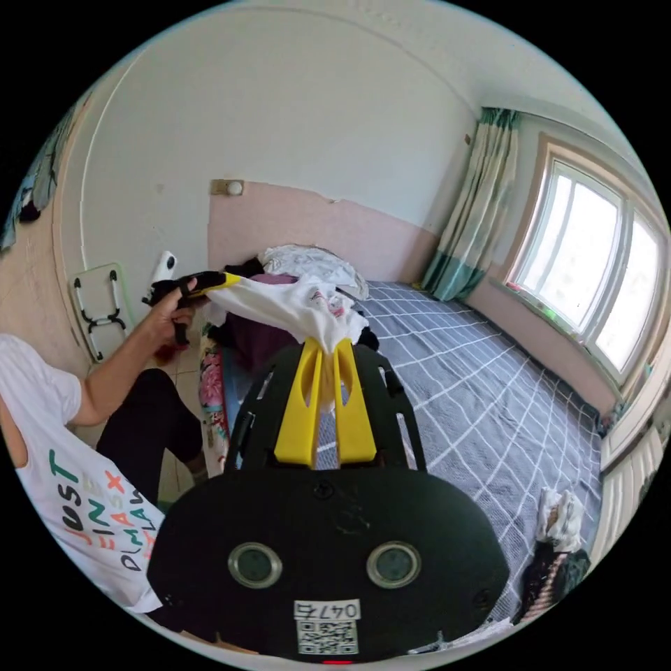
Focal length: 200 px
Check whether the surface at [390, 247] lies at a greater depth than the surface at [410, 388]. (yes/no) yes
Check whether the surface at [327, 216] lies at a greater depth than the surface at [451, 316]. (yes/no) no
Check whether the surface at [223, 212] lies at a greater depth than the surface at [478, 230]. (yes/no) no
Please tell me the depth of the surface at [205, 265] as seen from the camera. Measure in millimetres. 1029 mm
